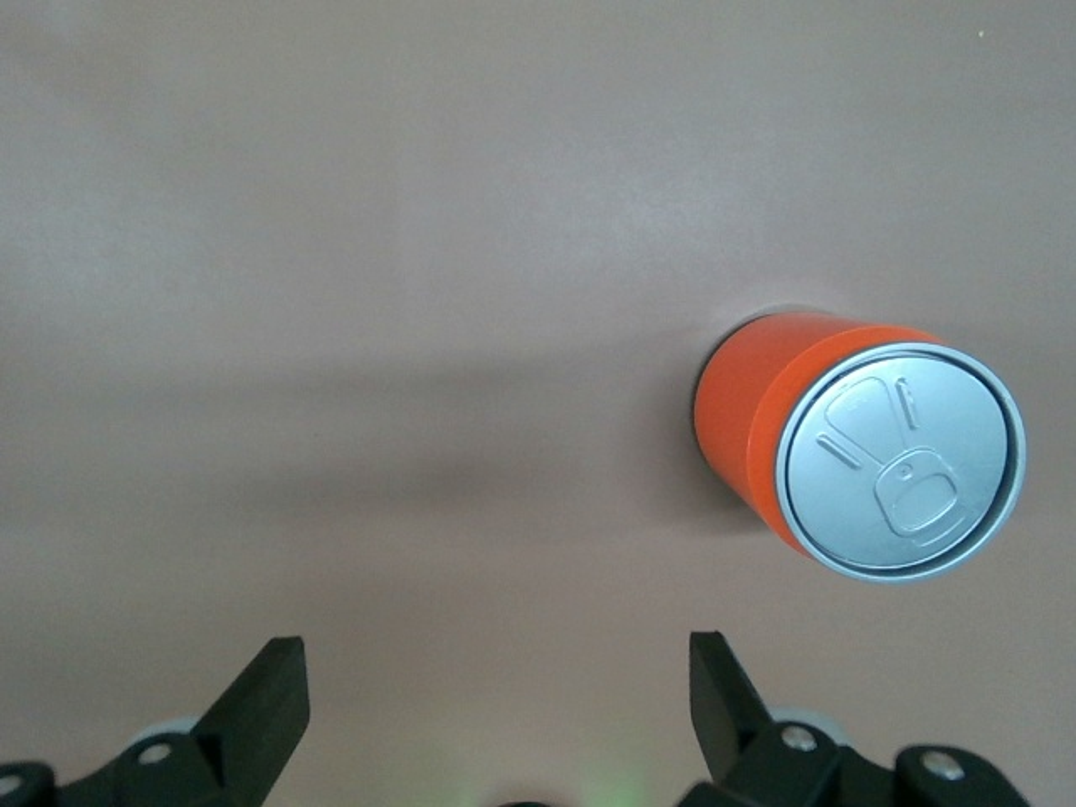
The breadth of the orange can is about 6.4 inches.
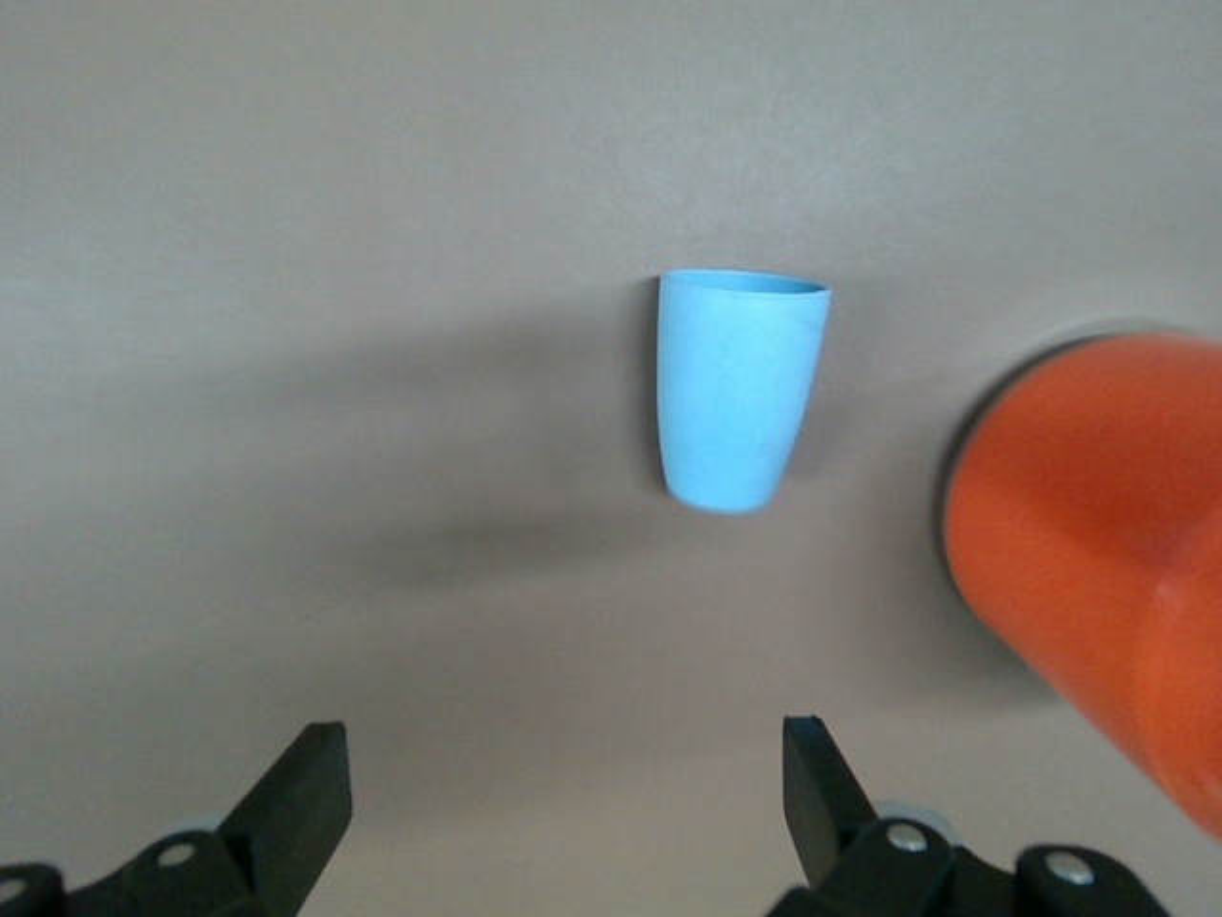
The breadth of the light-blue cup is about 2.5 inches.
